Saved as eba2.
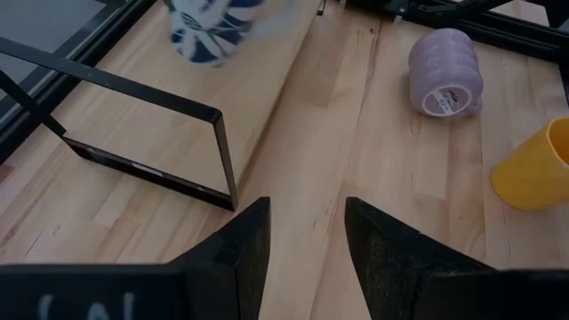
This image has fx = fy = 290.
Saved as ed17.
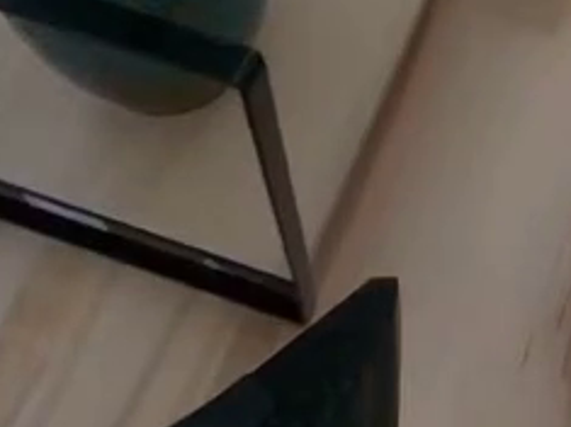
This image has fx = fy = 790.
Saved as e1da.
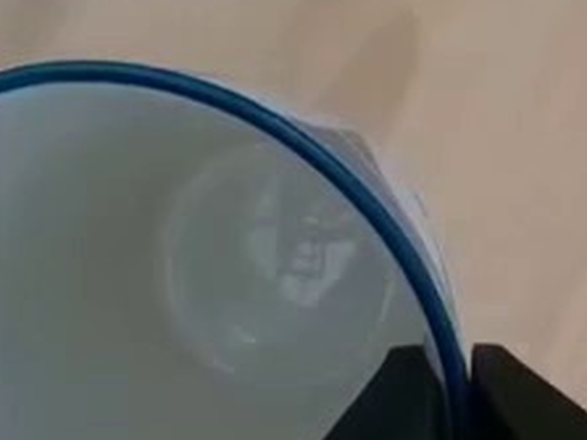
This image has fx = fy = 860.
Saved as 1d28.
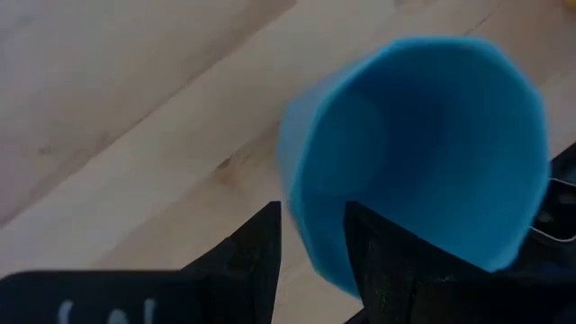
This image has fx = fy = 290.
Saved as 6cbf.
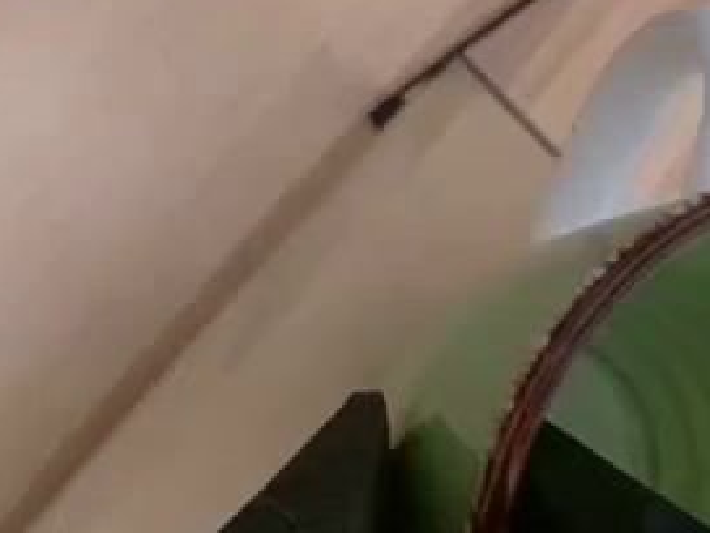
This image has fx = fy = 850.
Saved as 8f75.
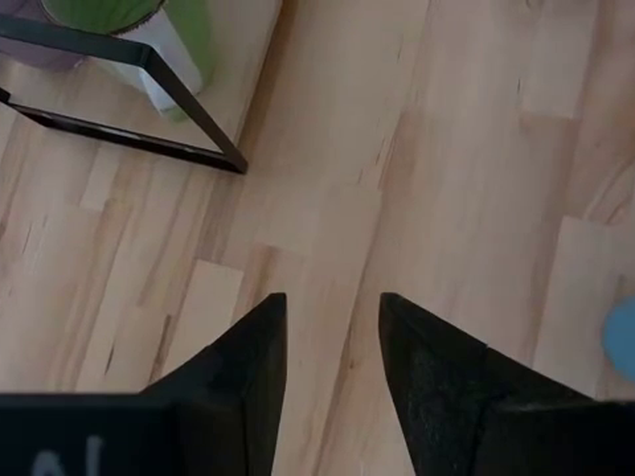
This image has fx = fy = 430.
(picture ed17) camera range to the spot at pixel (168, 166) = 32.5 centimeters
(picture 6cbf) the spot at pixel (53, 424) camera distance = 20.8 centimeters
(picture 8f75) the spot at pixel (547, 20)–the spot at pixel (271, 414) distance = 40.5 centimeters
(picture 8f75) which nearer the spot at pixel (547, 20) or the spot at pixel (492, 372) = the spot at pixel (492, 372)
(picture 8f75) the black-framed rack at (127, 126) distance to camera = 32.7 centimeters
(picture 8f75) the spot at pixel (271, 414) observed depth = 8.1 centimeters
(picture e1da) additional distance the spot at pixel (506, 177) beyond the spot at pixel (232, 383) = 10.3 centimeters
